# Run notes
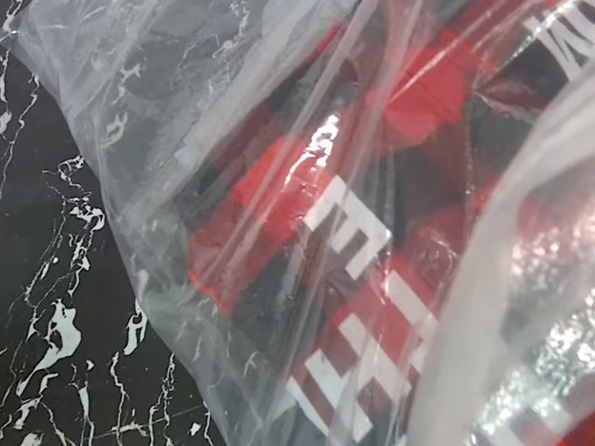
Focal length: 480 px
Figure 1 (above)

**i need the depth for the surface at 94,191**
~39.6 cm

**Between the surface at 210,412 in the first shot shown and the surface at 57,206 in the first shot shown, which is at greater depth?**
the surface at 57,206 in the first shot shown

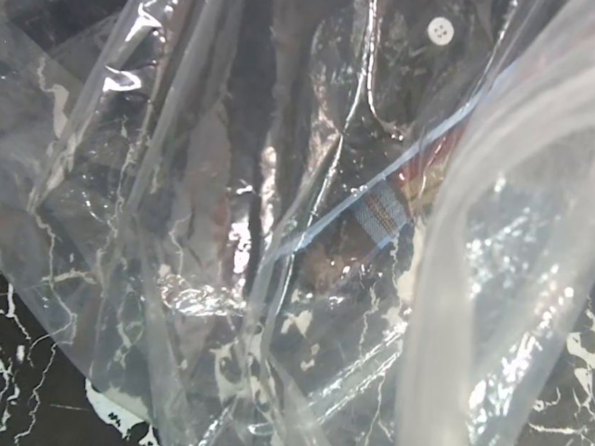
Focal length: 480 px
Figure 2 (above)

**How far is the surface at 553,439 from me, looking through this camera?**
~20.5 cm

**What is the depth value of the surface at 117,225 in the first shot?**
~37.3 cm

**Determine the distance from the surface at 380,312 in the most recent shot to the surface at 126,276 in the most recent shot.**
~12.0 cm

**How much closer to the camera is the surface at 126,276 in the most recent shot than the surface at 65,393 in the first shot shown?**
9.3 cm

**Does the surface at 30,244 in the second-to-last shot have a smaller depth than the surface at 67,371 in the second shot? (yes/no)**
no

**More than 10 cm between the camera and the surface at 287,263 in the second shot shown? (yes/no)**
yes

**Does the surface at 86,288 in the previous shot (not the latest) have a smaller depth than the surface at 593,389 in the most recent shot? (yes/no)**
no

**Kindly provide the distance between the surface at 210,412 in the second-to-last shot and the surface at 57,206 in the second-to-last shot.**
~19.5 cm

